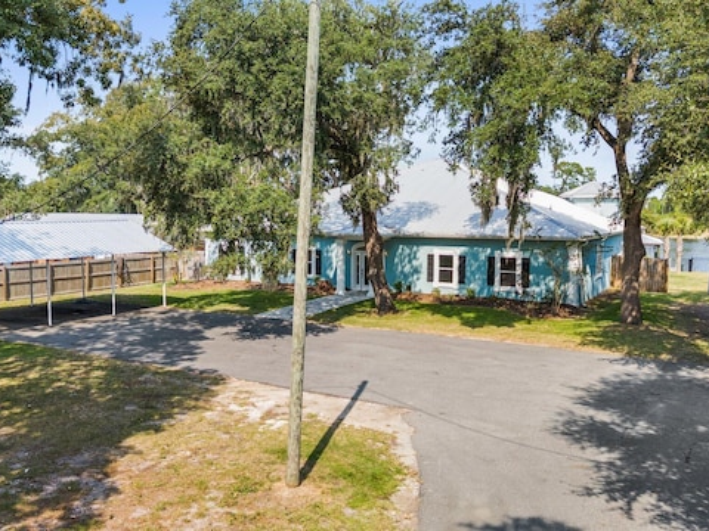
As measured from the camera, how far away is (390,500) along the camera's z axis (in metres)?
6.31

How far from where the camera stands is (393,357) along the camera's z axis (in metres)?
13.2

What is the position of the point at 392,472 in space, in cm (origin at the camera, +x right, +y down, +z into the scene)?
(47, 261, 703)

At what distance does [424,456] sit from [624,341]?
10.0 m

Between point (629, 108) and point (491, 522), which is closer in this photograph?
point (491, 522)

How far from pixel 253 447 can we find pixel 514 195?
37.9ft

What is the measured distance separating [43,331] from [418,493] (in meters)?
13.7

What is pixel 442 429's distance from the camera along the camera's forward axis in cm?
857

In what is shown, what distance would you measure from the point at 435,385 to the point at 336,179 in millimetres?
8402

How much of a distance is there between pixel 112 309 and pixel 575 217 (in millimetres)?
19945

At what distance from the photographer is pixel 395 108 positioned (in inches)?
589

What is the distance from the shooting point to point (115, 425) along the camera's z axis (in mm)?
8350

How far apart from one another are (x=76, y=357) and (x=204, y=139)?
6.02m

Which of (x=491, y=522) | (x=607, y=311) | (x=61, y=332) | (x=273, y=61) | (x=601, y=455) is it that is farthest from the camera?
(x=607, y=311)

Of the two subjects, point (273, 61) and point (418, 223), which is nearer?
point (273, 61)

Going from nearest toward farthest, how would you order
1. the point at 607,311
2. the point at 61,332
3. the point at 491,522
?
the point at 491,522, the point at 61,332, the point at 607,311

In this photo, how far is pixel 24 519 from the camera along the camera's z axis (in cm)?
548

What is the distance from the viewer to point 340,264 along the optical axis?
2406 cm

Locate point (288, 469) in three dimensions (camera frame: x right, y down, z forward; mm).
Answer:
(-774, 2396, 6499)

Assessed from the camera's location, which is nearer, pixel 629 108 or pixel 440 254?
pixel 629 108

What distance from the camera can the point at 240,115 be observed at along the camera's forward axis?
13387mm

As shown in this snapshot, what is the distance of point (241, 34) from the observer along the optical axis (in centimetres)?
1268

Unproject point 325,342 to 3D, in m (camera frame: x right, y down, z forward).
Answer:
(-0.77, 2.05, 14.72)
